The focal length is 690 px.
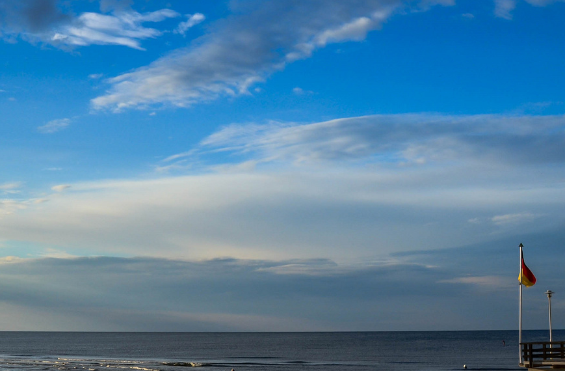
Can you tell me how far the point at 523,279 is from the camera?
26.6m

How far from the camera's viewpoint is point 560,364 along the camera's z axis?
81.7ft

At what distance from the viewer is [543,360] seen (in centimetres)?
2575

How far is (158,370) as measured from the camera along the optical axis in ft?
224
